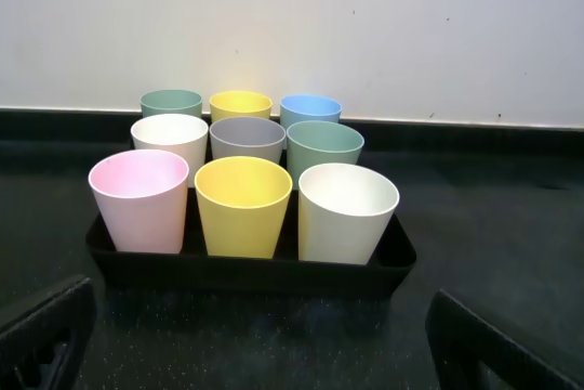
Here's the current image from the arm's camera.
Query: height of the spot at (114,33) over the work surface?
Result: Its height is 14.9 centimeters.
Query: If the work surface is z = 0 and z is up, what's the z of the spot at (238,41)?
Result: It's 14.5 centimeters up.
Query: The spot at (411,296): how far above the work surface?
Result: Its height is 0.0 centimeters.
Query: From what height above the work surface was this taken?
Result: The camera is at 22.7 centimeters.
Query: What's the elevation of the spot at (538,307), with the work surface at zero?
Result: It's 0.0 centimeters up.
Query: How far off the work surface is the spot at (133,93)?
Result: It's 7.6 centimeters up.
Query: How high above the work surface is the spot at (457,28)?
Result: It's 17.2 centimeters up.
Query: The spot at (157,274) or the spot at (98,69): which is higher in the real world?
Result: It's the spot at (98,69).
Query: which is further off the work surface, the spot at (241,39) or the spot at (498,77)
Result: It's the spot at (241,39).
